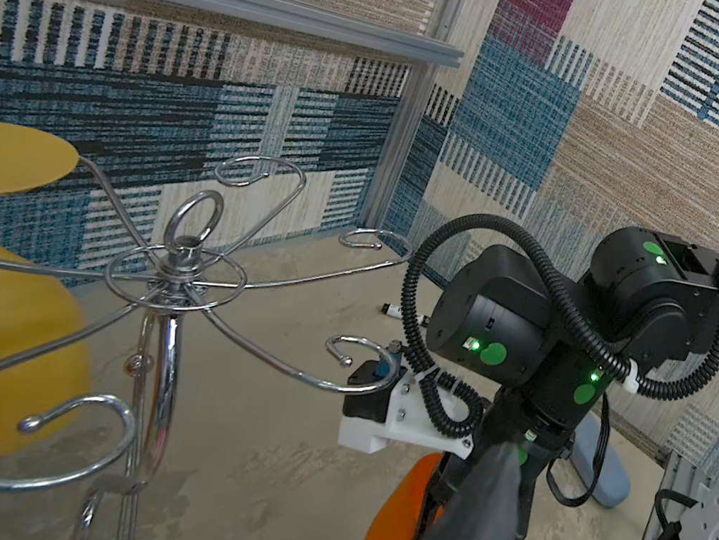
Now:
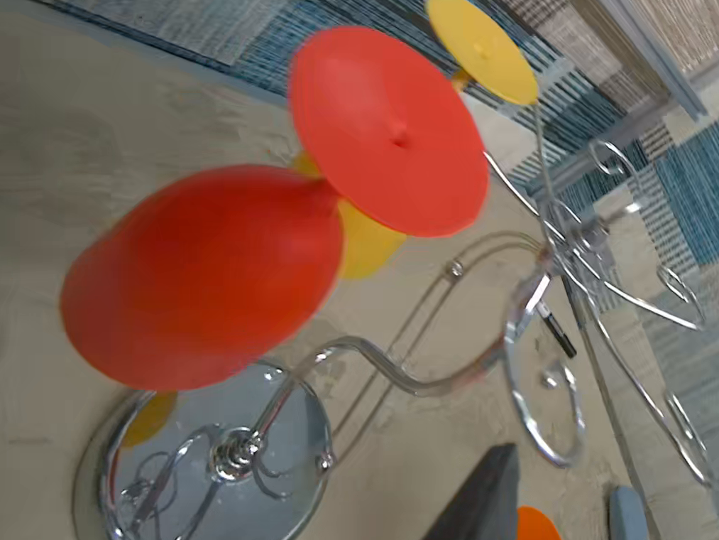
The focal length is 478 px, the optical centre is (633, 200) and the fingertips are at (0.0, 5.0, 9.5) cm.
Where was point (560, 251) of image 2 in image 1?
[166, 291]
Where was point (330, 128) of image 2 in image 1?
out of view
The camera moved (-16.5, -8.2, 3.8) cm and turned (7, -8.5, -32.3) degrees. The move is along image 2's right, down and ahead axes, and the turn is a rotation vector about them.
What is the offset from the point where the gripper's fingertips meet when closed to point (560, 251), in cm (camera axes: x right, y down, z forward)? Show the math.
Match in image 1: (166, 291)
Lens distortion: small
With the camera's turn undone = (166, 291) rotated by (-7, 8.5, 32.3) degrees = (292, 118)
Disparity in x = 292 − 560 = -268 px
Pixels from centre = 292 − 633 = -341 px
Depth = (focal length × move right − pixels from centre × move ahead) ÷ disparity = (478 × (-16.5) − (-341) × 3.8) ÷ (-268) = (-7887 − (-1295.8)) ÷ (-268) = -6591.2 ÷ (-268) = 24.6 cm
Right of the camera = (x − centre x) × depth ÷ focal length = (560 − 633) × 24.6 ÷ 478 = -3.8 cm
Down from the camera = (y − centre y) × depth ÷ focal length = (251 − 200) × 24.6 ÷ 478 = 2.6 cm
Offset = (right, down, depth) − fingertips = (-3.8, 2.6, 24.6) − (0.0, 5.0, 9.5) = (-3.8, -2.4, 15.1) cm
Would the fingertips close on that exact spot? no
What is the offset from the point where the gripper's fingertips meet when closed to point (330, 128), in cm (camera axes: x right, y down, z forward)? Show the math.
Match in image 1: out of view, so can't triangulate
Estimated depth ≈ 14.4 cm
Right of the camera ≈ -9.1 cm
Down from the camera ≈ -2.0 cm
Offset = (right, down, depth) − fingertips = (-9.1, -2.0, 14.4) − (0.0, 5.0, 9.5) = (-9.1, -7.0, 4.9) cm
Would the fingertips close on that exact spot? no
